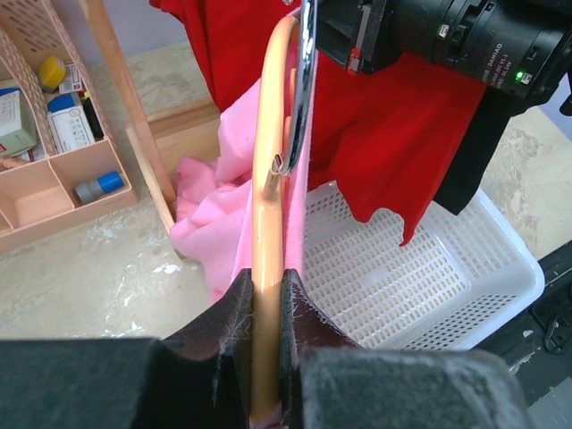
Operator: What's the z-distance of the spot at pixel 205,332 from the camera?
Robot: About 80 mm.
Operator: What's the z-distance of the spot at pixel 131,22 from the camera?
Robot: About 634 mm.
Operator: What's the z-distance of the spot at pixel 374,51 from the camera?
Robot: About 248 mm.
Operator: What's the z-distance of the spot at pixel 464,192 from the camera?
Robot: About 358 mm.
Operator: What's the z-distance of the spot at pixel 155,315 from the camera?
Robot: About 486 mm.
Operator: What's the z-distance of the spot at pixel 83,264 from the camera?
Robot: About 503 mm.
